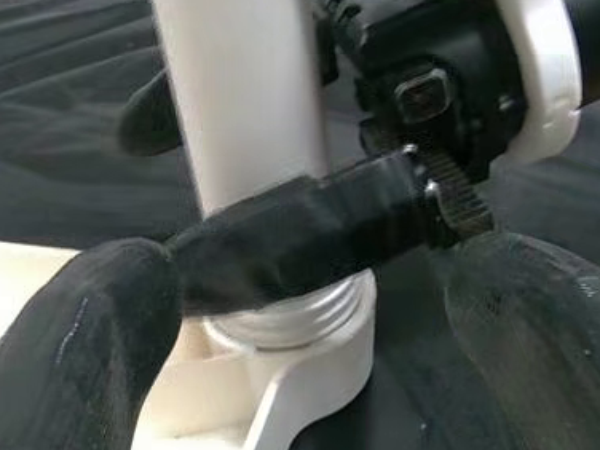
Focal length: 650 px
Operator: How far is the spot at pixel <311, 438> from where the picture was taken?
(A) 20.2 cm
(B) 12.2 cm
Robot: (A) 20.2 cm
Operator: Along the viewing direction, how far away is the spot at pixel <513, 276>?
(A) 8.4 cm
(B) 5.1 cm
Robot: (A) 8.4 cm
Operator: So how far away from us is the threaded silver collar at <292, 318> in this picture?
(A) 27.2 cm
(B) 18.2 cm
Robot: (B) 18.2 cm
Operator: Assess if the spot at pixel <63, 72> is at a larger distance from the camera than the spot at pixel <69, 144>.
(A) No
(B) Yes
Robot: (B) Yes
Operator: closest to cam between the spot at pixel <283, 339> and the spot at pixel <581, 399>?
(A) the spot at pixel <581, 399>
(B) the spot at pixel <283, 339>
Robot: (A) the spot at pixel <581, 399>
